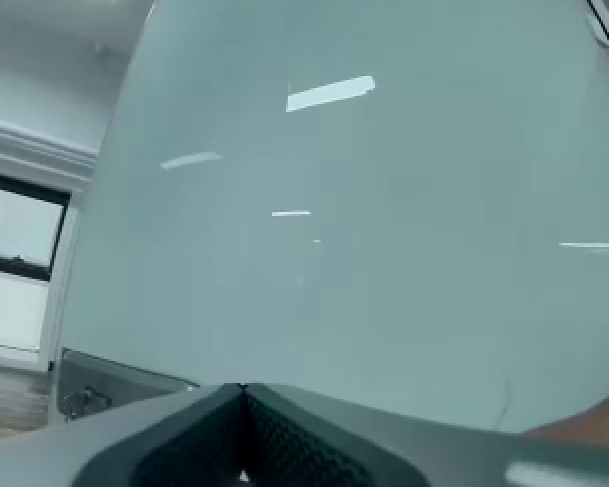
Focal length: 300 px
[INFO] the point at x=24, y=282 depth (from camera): 2.0 meters
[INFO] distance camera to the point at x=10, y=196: 1.9 meters
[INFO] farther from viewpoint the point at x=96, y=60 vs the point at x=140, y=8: The point at x=96, y=60
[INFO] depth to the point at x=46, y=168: 2.0 meters
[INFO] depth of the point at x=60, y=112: 1.9 meters
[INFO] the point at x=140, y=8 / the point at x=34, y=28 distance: 1.1 meters
